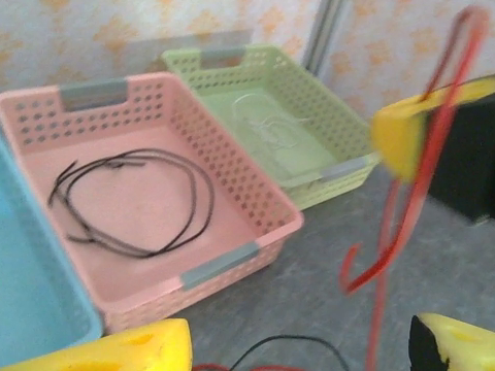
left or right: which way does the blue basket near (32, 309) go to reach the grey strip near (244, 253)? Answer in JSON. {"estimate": "right"}
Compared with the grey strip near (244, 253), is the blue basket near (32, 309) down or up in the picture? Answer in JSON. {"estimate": "down"}
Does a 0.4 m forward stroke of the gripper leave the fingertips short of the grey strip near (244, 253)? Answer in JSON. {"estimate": false}
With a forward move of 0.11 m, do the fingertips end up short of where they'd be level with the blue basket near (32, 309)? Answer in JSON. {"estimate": true}
